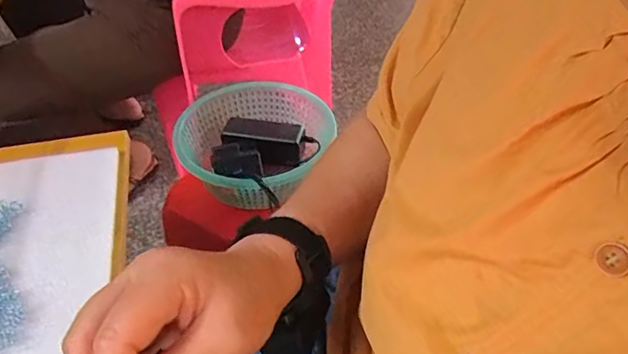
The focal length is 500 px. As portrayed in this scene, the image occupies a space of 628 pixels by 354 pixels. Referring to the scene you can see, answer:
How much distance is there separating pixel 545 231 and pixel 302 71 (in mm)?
849

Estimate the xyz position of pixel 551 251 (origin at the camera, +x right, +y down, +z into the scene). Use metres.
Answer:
(0.097, 0.031, 0.203)

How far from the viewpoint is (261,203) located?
2.357ft

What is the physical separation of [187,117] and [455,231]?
0.582m

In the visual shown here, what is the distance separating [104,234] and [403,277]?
326 millimetres

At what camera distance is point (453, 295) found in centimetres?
23.7

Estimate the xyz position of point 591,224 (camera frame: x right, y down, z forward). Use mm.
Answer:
(110, 19, 197)

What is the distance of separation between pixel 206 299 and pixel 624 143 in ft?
0.648

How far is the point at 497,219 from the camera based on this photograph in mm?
219

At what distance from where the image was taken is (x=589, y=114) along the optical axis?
0.679 feet

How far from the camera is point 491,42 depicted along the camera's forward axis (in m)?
0.258

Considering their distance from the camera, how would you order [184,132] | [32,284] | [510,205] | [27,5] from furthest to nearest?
[27,5] → [184,132] → [32,284] → [510,205]

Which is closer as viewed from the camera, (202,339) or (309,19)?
(202,339)

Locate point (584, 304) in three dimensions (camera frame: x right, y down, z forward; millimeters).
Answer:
(107, 50, 196)

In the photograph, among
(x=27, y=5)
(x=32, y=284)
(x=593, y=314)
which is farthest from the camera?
(x=27, y=5)

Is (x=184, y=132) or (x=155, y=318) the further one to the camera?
(x=184, y=132)

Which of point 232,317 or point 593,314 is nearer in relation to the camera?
point 593,314

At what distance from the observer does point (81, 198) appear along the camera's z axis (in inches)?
19.47

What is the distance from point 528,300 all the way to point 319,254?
0.484 ft

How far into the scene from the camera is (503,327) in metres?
0.218

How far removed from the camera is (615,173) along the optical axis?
19.5 cm

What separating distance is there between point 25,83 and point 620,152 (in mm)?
918

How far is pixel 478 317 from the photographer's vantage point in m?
0.227
